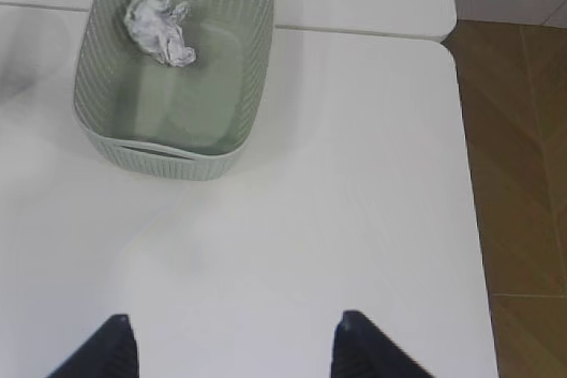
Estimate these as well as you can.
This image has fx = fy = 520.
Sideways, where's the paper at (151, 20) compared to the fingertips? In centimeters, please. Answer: 6.7 cm to the left.
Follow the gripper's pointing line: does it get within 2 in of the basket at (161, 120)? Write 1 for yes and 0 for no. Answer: 0
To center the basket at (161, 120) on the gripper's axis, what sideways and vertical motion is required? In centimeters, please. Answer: 6.3 cm to the left, 5.5 cm down.
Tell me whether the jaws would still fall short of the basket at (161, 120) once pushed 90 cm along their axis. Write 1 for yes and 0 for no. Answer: 0
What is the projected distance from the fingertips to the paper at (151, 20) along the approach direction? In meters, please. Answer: Approx. 0.422 m.
